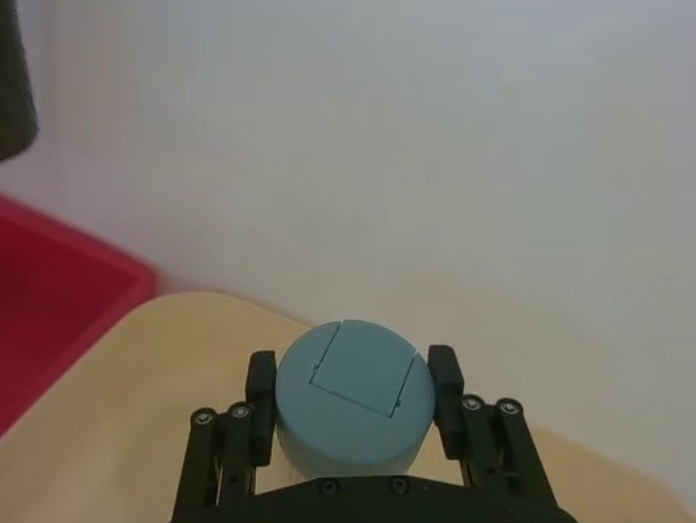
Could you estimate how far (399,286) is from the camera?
281 mm

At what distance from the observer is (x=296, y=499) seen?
107 mm

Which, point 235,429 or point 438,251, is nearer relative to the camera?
point 235,429

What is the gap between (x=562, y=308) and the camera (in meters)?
0.26

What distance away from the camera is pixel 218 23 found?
24.1 cm

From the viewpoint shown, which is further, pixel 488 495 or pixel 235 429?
pixel 235 429

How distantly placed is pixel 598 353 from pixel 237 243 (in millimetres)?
203

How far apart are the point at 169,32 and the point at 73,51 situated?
6.2 centimetres

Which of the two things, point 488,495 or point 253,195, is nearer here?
point 488,495

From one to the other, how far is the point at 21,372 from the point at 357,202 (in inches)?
9.15

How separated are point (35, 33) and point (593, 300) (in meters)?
0.32

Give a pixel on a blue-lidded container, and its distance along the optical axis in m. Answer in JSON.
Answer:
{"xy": [350, 392], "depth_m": 0.155}

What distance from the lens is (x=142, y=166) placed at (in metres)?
0.30

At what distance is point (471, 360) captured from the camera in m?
0.29

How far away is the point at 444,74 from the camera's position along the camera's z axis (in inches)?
8.78

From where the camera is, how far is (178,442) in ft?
1.04

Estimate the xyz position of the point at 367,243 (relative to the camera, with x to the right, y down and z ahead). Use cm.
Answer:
(1.0, -0.9, 27.5)

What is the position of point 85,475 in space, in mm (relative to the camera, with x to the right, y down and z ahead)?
(-142, 116, 278)
